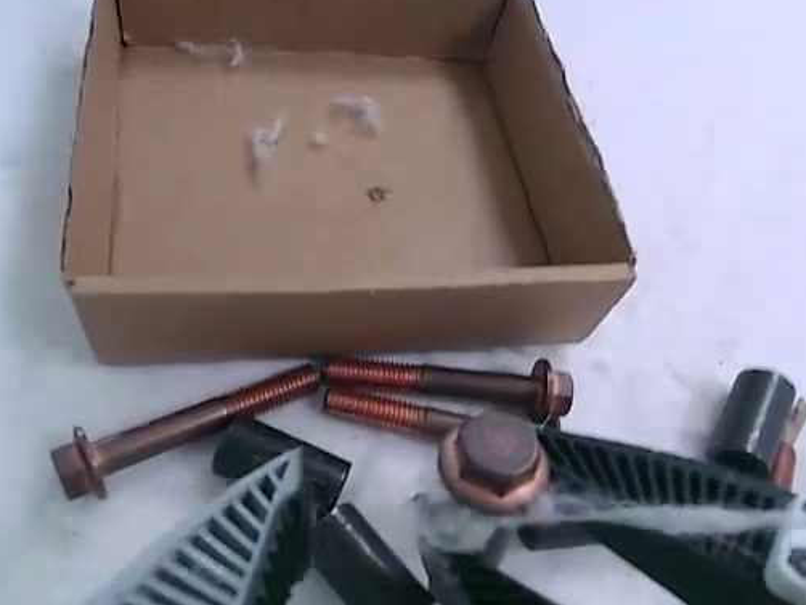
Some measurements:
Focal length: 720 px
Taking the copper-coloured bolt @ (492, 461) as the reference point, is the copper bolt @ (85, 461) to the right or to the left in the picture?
left
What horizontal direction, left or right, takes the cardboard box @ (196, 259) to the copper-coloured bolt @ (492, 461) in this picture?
right
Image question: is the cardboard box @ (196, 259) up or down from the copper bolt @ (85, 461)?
up
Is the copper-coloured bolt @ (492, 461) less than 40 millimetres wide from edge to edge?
yes
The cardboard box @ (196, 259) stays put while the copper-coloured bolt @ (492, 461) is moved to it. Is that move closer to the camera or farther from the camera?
farther
